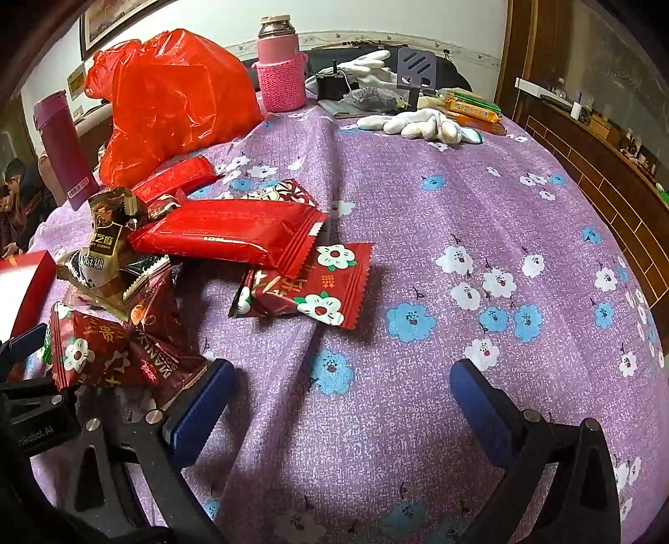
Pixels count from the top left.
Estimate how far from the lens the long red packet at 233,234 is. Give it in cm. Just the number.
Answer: 11.5
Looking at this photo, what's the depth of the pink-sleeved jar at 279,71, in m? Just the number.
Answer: 0.287
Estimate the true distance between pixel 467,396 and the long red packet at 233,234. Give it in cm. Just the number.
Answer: 12.7
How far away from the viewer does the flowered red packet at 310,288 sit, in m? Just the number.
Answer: 0.114
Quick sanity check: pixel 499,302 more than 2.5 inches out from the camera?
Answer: Yes
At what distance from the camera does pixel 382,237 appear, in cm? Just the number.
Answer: 16.4
